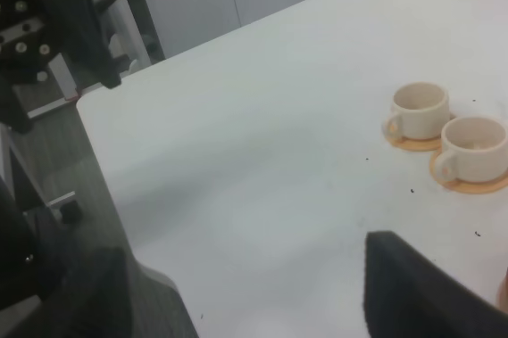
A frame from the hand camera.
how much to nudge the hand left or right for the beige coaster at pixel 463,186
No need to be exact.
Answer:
8 inches right
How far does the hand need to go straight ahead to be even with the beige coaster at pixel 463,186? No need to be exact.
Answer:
12 inches
